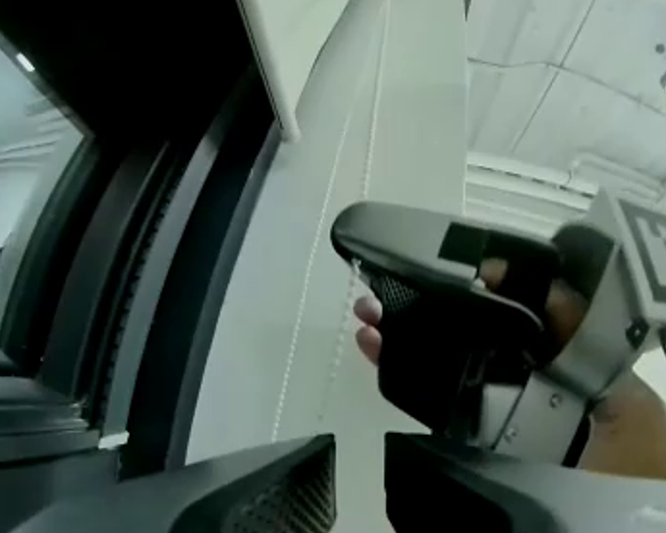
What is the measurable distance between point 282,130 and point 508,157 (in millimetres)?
2051

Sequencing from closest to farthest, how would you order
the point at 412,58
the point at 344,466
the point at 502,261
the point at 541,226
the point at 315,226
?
1. the point at 502,261
2. the point at 344,466
3. the point at 315,226
4. the point at 412,58
5. the point at 541,226

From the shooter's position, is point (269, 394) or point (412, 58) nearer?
point (269, 394)

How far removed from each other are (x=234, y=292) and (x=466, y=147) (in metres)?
0.308

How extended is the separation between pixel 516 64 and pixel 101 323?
6.292ft

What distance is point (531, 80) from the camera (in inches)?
50.21

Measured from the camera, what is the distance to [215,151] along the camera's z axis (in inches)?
11.40

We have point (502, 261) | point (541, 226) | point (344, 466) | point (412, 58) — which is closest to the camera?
point (502, 261)

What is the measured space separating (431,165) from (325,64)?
0.790 ft

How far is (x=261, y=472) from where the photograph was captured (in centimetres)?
6.7

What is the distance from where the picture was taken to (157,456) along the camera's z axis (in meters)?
0.218

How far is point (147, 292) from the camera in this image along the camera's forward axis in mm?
237

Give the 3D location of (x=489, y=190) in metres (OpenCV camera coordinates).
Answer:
(1.011, -0.520, 1.740)

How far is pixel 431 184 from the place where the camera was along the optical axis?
0.305 m

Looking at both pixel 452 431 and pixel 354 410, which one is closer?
pixel 452 431

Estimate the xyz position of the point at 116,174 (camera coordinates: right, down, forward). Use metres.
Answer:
(-0.216, -0.095, 0.258)

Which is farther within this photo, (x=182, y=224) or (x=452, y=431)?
(x=182, y=224)

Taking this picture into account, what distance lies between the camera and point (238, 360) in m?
0.264

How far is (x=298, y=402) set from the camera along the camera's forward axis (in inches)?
9.58

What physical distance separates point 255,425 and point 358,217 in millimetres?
213

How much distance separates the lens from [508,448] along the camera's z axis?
8.9 centimetres

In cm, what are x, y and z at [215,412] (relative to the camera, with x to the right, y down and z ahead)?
(-11.4, 13.5, 24.8)

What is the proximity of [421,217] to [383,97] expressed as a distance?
0.312m
